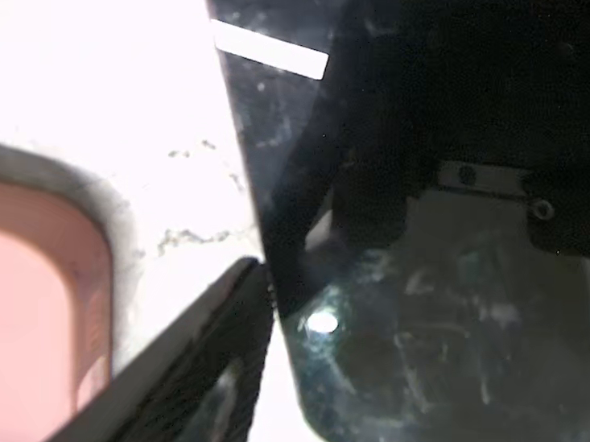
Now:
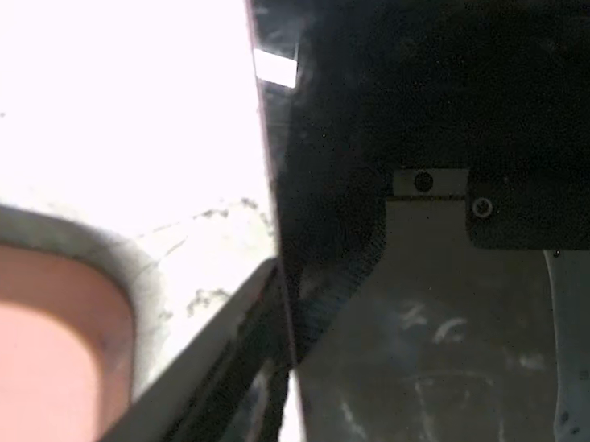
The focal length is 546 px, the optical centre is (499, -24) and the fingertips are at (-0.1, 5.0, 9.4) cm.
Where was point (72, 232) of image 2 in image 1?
[53, 169]
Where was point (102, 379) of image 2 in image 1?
[76, 309]
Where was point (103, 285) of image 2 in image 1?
[81, 221]
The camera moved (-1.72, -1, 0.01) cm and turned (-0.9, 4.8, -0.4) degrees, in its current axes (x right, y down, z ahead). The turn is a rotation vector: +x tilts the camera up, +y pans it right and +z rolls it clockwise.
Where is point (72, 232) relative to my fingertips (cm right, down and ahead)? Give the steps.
In image 1: (53, 169)
Lens distortion: small
Without the rotation = (53, 169) rotated by (0.9, -4.8, 0.4) degrees = (-28, 170)
Disparity in x = -28 - 72 = -100 px
Pixels from centre = -28 - 499 = -527 px
Depth = (focal length × move right - pixels from centre × move ahead) / disparity = (546 × (-1.72) - (-527) × 0.01) / (-100) = (-939.12 - (-5.27)) / (-100) = -933.85 / (-100) = 9.3 cm
Right of the camera ≈ -7.4 cm
Down from the camera ≈ 4.1 cm
Offset = (right, down, depth) - fingertips = (-7.4, 4.1, 9.3) - (-0.1, 5.0, 9.4) = (-7.3, -0.9, -0.1) cm
Between the fingers? no
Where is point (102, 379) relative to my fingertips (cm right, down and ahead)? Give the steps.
In image 1: (76, 309)
Lens distortion: small
Without the rotation = (76, 309) rotated by (0.9, -4.8, 0.4) degrees = (0, 318)
Disparity in x = 0 - 102 = -102 px
Pixels from centre = 0 - 499 = -499 px
Depth = (focal length × move right - pixels from centre × move ahead) / disparity = (546 × (-1.72) - (-499) × 0.01) / (-102) = (-939.12 - (-4.99)) / (-102) = -934.13 / (-102) = 9.2 cm
Right of the camera ≈ -6.7 cm
Down from the camera ≈ 6.4 cm
Offset = (right, down, depth) - fingertips = (-6.7, 6.4, 9.2) - (-0.1, 5.0, 9.4) = (-6.6, 1.4, -0.2) cm
Between the fingers? no
